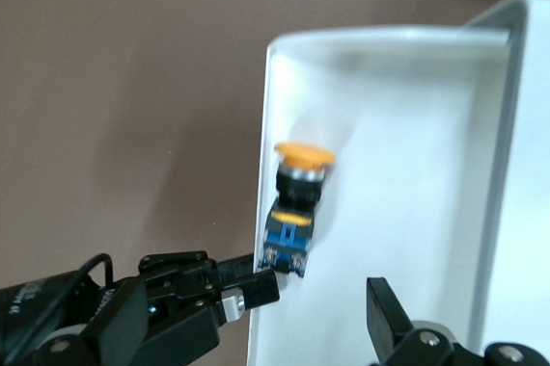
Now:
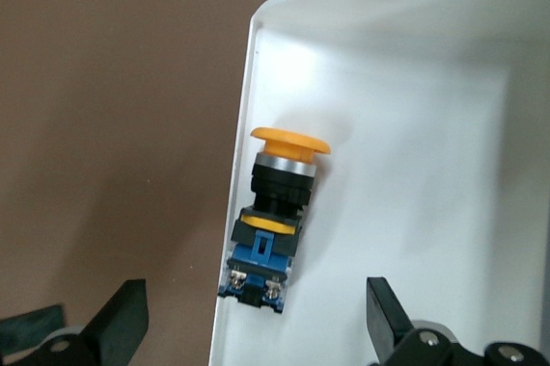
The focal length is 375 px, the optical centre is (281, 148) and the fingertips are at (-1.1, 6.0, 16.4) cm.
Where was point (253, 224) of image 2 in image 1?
[280, 218]
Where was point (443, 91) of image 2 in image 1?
[423, 104]
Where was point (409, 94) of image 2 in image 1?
[396, 105]
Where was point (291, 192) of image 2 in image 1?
[307, 193]
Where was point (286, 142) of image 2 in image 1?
[301, 158]
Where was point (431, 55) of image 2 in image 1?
[414, 74]
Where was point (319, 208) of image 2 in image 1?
[327, 196]
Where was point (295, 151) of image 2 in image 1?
[308, 163]
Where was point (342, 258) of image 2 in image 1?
[345, 230]
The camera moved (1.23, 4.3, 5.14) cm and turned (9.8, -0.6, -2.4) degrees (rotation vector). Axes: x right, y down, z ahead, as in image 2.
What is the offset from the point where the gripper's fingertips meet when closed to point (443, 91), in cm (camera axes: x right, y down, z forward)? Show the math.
Match in image 1: (423, 104)
Lens distortion: small
With the camera's turn undone = (423, 104) rotated by (-9.8, 0.6, 2.4) degrees = (427, 174)
Parallax in y = 174 − 91 = 83 px
Pixels from centre = 174 − 148 = 26 px
Depth = (focal length × move down − pixels from centre × move ahead) ÷ parallax = (375 × 4.3 − 26 × 5.14) ÷ 83 = (1612.5 − 133.64) ÷ 83 = 1478.86 ÷ 83 = 17.8 cm
Right of the camera = (x − centre x) × depth ÷ focal length = (443 − 281) × 17.8 ÷ 375 = 7.7 cm
Down from the camera = (y − centre y) × depth ÷ focal length = (91 − 148) × 17.8 ÷ 375 = -2.7 cm
Offset = (right, down, depth) − fingertips = (7.7, -2.7, 17.8) − (-1.1, 6.0, 16.4) = (8.8, -8.7, 1.4) cm
Between the fingers? no
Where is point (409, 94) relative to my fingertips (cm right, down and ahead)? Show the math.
Match in image 1: (396, 105)
Lens distortion: small
With the camera's turn undone = (396, 105) rotated by (-9.8, 0.6, 2.4) degrees = (400, 174)
Parallax in y = 174 − 94 = 80 px
Pixels from centre = 174 − 148 = 26 px
Depth = (focal length × move down − pixels from centre × move ahead) ÷ parallax = (375 × 4.3 − 26 × 5.14) ÷ 80 = (1612.5 − 133.64) ÷ 80 = 1478.86 ÷ 80 = 18.5 cm
Right of the camera = (x − centre x) × depth ÷ focal length = (409 − 281) × 18.5 ÷ 375 = 6.3 cm
Down from the camera = (y − centre y) × depth ÷ focal length = (94 − 148) × 18.5 ÷ 375 = -2.7 cm
Offset = (right, down, depth) − fingertips = (6.3, -2.7, 18.5) − (-1.1, 6.0, 16.4) = (7.4, -8.7, 2.1) cm
Between the fingers? no
